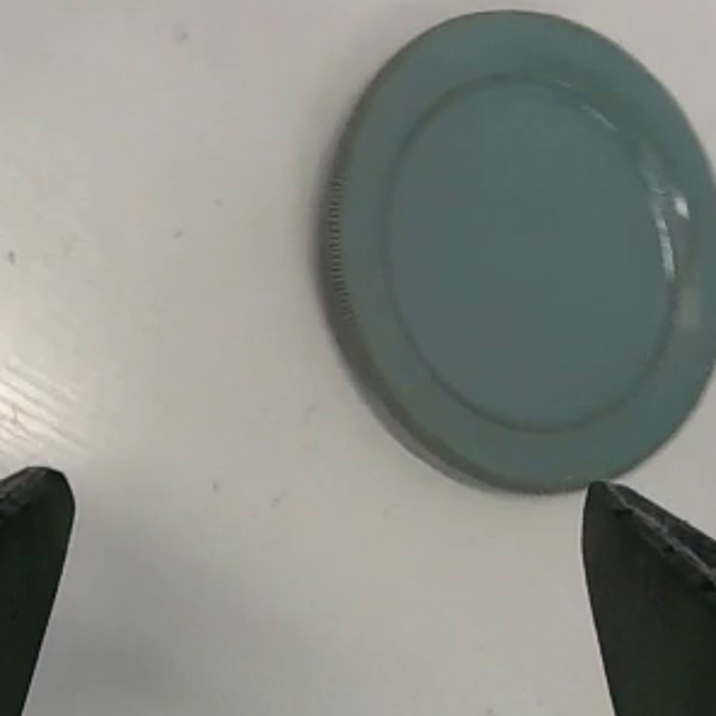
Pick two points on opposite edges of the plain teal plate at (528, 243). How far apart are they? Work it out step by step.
True size ≈ 21.3 cm
Opposite edges: (527, 13), (527, 489)
Apparent size = 489 − 13 = 476 px
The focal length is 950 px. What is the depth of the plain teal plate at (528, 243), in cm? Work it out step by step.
Depth = focal length × true size / apparent size = 950 × 21.3 / 476 = 42.5 cm
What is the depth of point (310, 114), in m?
0.404
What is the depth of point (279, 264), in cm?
39.4
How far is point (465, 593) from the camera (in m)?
0.423
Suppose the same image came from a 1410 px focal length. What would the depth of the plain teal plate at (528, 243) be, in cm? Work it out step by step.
Depth = focal length × true size / apparent size = 1410 × 21.3 / 476 = 63.1 cm
